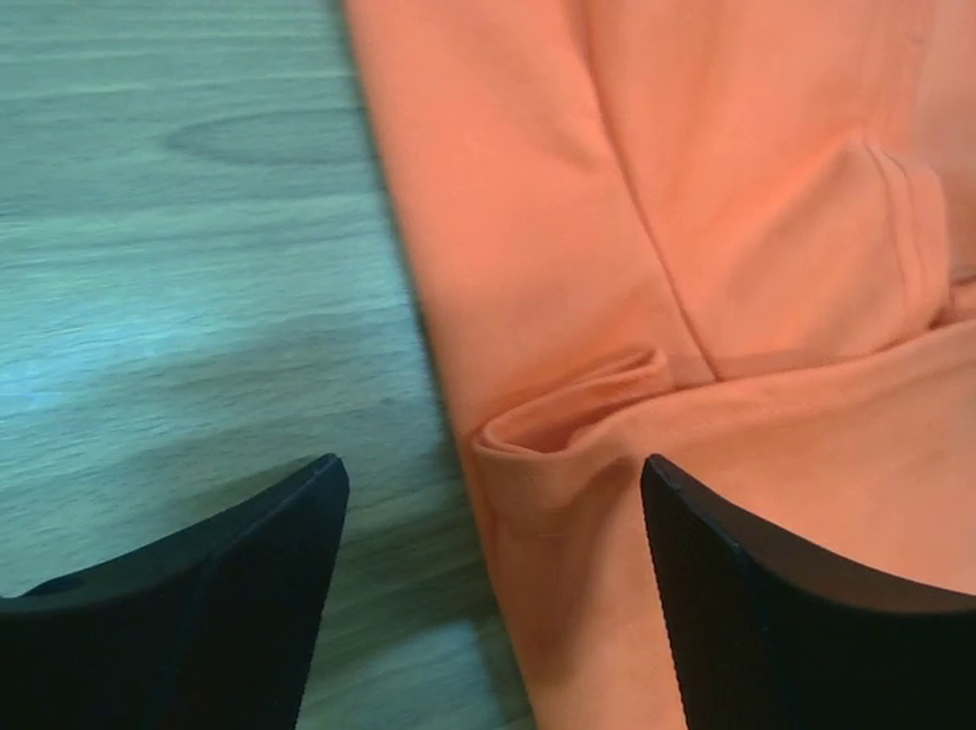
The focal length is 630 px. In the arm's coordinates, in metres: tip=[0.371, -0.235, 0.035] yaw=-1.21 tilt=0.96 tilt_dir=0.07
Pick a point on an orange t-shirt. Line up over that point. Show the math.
Orange t-shirt: at (529, 242)
Spot straight below the gripper: (481, 468)
Error right in the image: about 0.014 m
Error up in the image: about 0.058 m
Image right, in the arm's axes = (cos(yaw), sin(yaw)) = (cos(-1.21), sin(-1.21)) = (0.353, -0.936)
Image up, in the arm's axes = (-sin(yaw), cos(yaw)) = (0.936, 0.353)
Move = error right * image right + error up * image up = 0.014 * (0.353, -0.936) + 0.058 * (0.936, 0.353) = (0.059, 0.007) m
New position = tip + move = (0.371, -0.235) + (0.059, 0.007) = (0.430, -0.228) m
Distance to move = sqrt(0.059^2 + 0.007^2) = 0.059 m
Already lined up (within 0.02 m)? 0.059 >= 0.02, so no
